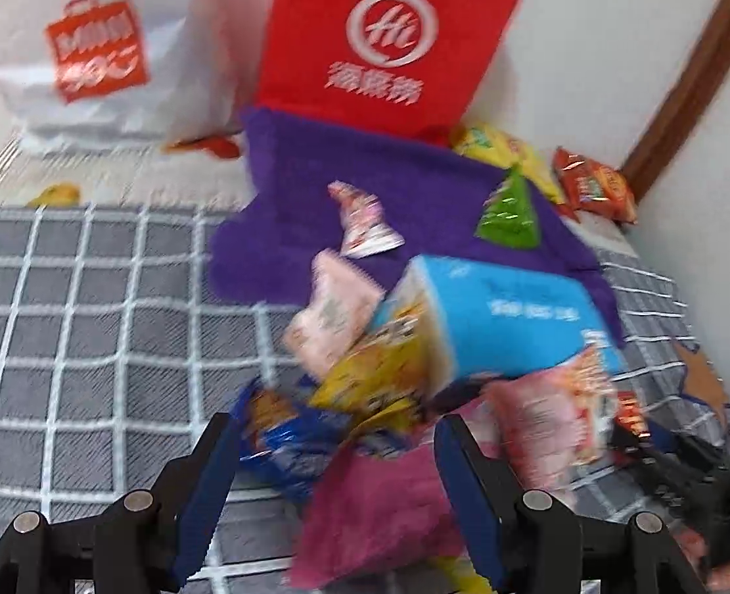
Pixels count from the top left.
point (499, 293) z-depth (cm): 24.3
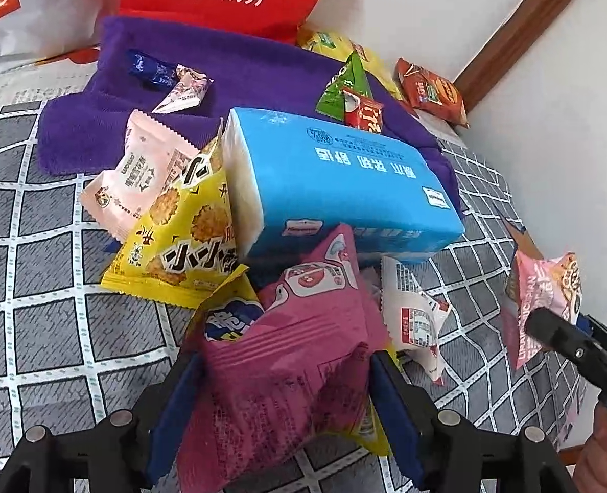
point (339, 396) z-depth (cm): 10.0
